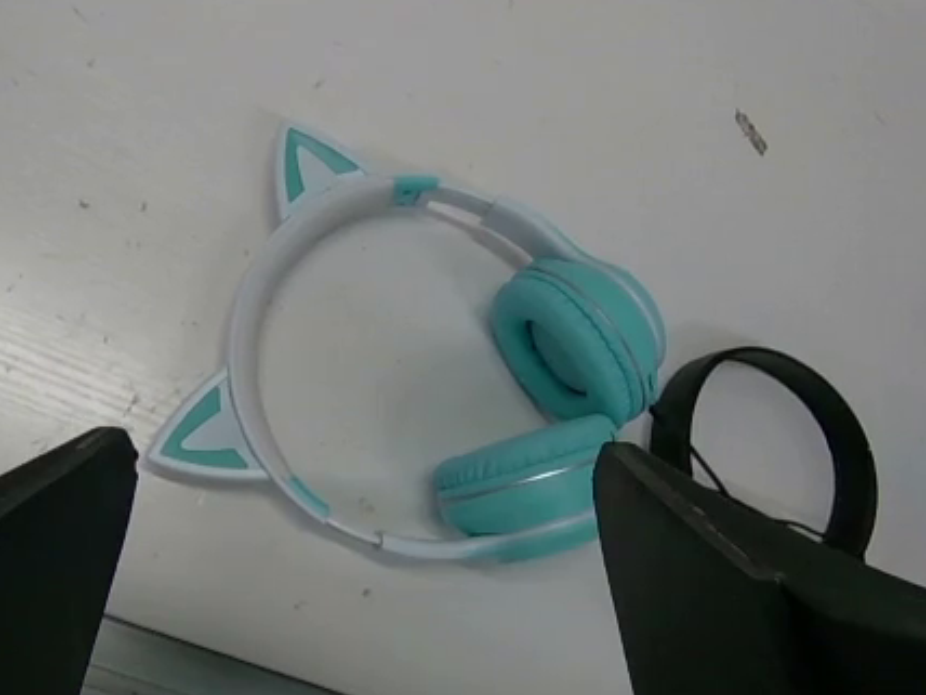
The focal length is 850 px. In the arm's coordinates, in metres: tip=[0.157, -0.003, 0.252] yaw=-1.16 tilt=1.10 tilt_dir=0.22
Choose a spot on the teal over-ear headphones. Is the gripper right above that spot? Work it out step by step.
Teal over-ear headphones: pixel (574, 319)
Spot straight below the gripper: (185, 490)
Gap right in the picture ≈ 0.156 m
Gap up in the picture ≈ 0.074 m
Picture right, in the arm's axes = (cos(yaw), sin(yaw)) = (cos(-1.16), sin(-1.16)) = (0.399, -0.917)
Picture up, in the arm's axes = (-sin(yaw), cos(yaw)) = (0.917, 0.399)
Move = gap right × picture right + gap up × picture up = 0.156 × (0.399, -0.917) + 0.074 × (0.917, 0.399) = (0.130, -0.114) m
New position = tip + move = (0.157, -0.003) + (0.130, -0.114) = (0.287, -0.117) m
Distance to move = √(0.130² + (-0.114)²) = 0.173 m
Lined up (within 0.02 m)? 0.173 ≥ 0.02, so no
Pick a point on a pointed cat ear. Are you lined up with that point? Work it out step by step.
Pointed cat ear: pixel (200, 442)
Spot straight below the gripper: (185, 490)
Gap right in the picture ≈ 0.003 m
Gap up in the picture ≈ 0.018 m
Picture right, in the arm's axes = (cos(yaw), sin(yaw)) = (cos(-1.16), sin(-1.16)) = (0.399, -0.917)
Picture up, in the arm's axes = (-sin(yaw), cos(yaw)) = (0.917, 0.399)
Move = gap right × picture right + gap up × picture up = 0.003 × (0.399, -0.917) + 0.018 × (0.917, 0.399) = (0.018, 0.004) m
New position = tip + move = (0.157, -0.003) + (0.018, 0.004) = (0.175, 0.001) m
Distance to move = √(0.018² + 0.004²) = 0.018 m
Lined up (within 0.02 m)? 0.018 < 0.02, so yes
